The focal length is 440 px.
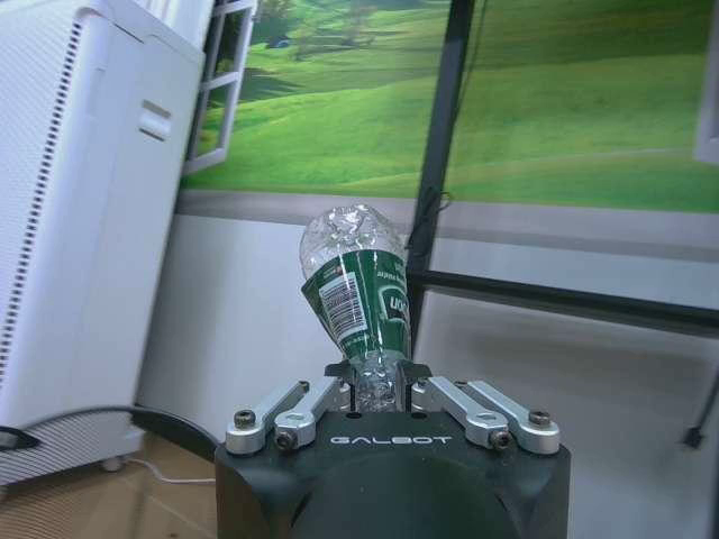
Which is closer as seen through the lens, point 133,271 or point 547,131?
point 547,131

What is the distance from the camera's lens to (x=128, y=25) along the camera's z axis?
91.8 cm

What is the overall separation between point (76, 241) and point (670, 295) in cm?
113.3

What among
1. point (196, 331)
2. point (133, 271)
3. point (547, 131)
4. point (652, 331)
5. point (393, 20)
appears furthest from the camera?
point (196, 331)

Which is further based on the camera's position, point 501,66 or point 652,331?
point 501,66

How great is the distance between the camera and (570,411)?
0.82 m

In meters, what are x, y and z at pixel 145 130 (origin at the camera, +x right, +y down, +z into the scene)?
(-0.472, -0.325, 0.989)

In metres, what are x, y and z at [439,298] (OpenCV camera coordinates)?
(0.189, 0.053, 0.971)

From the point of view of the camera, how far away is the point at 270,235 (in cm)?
123.8

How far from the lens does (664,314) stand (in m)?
0.53

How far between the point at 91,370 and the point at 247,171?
678mm

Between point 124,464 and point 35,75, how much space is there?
0.93 meters

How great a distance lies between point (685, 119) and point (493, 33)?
0.44m

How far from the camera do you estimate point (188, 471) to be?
116.1cm

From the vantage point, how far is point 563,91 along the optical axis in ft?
2.94

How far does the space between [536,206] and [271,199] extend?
27.89 inches

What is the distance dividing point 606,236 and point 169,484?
44.31 inches

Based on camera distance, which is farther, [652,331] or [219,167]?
[219,167]

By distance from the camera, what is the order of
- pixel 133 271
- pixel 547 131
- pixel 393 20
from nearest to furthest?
pixel 547 131 → pixel 133 271 → pixel 393 20

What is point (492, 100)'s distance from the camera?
968mm

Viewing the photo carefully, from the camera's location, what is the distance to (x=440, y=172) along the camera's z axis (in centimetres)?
85.8

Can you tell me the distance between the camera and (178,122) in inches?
41.72

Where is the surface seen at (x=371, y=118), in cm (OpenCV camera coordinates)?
(4.4, -39.8, 112.0)
